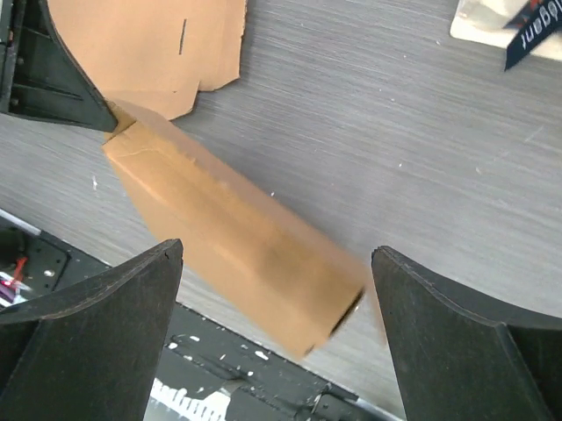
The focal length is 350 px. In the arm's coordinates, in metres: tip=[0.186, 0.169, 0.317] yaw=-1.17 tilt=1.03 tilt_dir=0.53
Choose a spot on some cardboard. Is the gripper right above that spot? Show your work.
Cardboard: at (295, 284)
Where the gripper would land: (307, 255)
Offset right in the image: about -0.008 m
Offset up in the image: about -0.022 m
Image right, in the arm's axes = (cos(yaw), sin(yaw)) = (cos(-1.17), sin(-1.17)) = (0.390, -0.921)
Image up, in the arm's axes = (-sin(yaw), cos(yaw)) = (0.921, 0.390)
Move = offset right * image right + offset up * image up = -0.008 * (0.390, -0.921) + (-0.022) * (0.921, 0.390) = (-0.023, -0.001) m
Target = tip + move = (0.186, 0.169) + (-0.023, -0.001) = (0.163, 0.168) m
Distance to move = sqrt((-0.023)^2 + (-0.001)^2) = 0.023 m
Lined up (within 0.02 m)? 0.023 >= 0.02, so no
